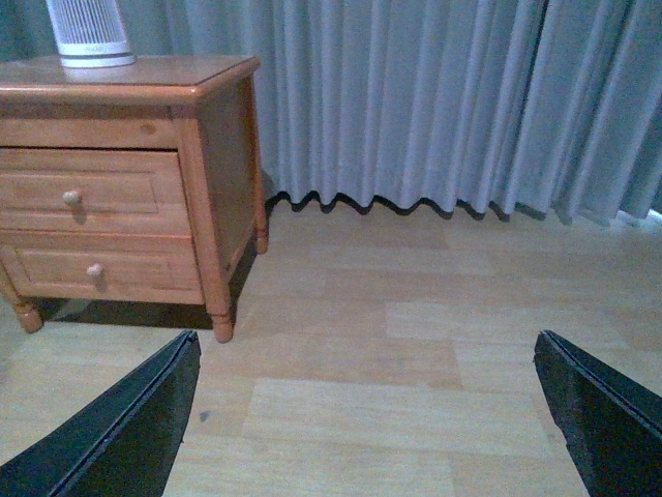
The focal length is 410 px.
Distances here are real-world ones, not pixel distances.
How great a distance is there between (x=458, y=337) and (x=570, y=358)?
82.8 cm

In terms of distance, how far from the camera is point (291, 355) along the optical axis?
821 mm

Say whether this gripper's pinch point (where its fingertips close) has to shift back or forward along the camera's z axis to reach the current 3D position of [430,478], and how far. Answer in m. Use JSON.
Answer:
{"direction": "forward", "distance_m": 0.504}

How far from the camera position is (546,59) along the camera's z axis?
3.227ft

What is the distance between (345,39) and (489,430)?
0.934 meters

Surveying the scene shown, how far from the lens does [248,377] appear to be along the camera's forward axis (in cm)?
77.7

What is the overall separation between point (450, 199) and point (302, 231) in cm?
46.3

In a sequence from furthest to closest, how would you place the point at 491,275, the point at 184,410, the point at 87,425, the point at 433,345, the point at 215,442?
the point at 491,275, the point at 433,345, the point at 215,442, the point at 184,410, the point at 87,425

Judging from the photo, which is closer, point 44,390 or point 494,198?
point 44,390

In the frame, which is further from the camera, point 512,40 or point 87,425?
point 512,40

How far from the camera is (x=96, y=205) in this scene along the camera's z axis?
0.659m

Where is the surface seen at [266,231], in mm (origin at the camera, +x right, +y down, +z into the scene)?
(-174, -59, 1104)

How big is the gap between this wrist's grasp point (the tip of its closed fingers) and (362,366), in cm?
72.6

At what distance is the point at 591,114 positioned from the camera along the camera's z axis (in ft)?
3.637

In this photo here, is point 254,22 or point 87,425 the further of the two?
point 254,22

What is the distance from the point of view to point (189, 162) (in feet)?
2.041

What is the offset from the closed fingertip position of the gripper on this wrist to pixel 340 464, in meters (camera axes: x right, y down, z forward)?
(0.007, 0.299, 0.525)

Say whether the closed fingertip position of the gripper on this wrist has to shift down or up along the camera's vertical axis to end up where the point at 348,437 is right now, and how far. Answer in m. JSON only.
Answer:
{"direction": "down", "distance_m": 0.276}

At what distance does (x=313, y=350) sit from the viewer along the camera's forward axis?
0.832 metres

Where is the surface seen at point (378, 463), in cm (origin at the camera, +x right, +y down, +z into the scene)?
(7.1, 32.1, 62.7)

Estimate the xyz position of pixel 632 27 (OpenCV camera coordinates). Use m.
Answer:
(0.705, -0.529, 0.957)

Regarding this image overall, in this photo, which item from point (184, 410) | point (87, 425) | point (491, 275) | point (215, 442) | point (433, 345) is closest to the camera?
point (87, 425)

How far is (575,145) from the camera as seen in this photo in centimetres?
117.3

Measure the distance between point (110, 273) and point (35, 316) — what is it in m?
0.240

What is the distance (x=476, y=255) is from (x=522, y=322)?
0.285 m

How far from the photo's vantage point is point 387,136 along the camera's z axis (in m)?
1.169

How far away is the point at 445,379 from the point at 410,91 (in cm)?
74.1
